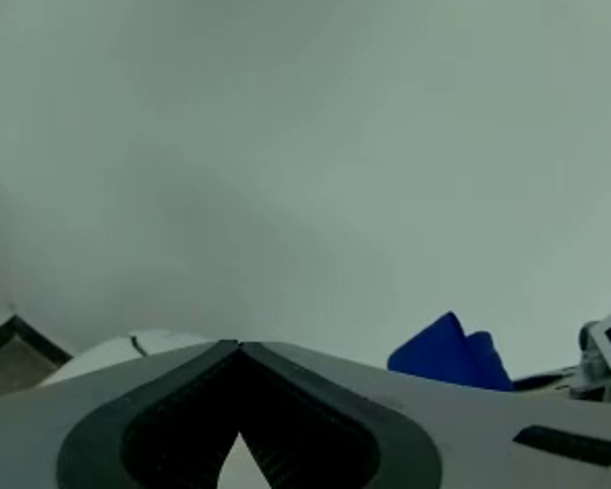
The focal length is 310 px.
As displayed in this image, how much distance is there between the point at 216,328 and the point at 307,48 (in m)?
0.50

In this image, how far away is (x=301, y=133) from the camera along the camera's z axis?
0.42m

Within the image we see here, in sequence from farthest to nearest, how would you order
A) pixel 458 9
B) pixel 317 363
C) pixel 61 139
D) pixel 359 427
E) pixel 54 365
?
1. pixel 54 365
2. pixel 61 139
3. pixel 458 9
4. pixel 317 363
5. pixel 359 427

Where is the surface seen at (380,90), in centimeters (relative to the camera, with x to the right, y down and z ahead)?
(10.6, -20.0, 38.8)

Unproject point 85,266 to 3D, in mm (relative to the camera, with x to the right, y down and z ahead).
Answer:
(-430, 58, 527)

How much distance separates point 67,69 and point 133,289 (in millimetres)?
424

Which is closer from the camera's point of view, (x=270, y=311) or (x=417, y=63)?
(x=417, y=63)

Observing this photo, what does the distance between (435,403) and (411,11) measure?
44.0 centimetres

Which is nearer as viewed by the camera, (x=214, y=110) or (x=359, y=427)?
(x=359, y=427)

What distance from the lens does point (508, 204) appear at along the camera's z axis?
0.46m

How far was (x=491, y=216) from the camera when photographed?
18.22 inches

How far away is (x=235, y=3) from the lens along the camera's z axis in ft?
1.10

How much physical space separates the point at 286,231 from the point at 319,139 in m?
0.15

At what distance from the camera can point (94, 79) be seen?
37.5cm

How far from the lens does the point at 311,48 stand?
366mm

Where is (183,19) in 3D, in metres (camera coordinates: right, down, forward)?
(-0.160, -0.316, 0.344)

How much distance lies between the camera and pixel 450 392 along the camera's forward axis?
0.277 feet

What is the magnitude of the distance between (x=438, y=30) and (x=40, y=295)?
92.2 cm

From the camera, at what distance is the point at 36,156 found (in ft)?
1.41

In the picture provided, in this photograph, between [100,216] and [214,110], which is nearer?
[214,110]

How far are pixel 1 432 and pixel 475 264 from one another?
22.18 inches

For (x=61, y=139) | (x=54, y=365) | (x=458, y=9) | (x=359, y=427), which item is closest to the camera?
(x=359, y=427)

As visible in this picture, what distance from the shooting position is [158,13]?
0.34 meters
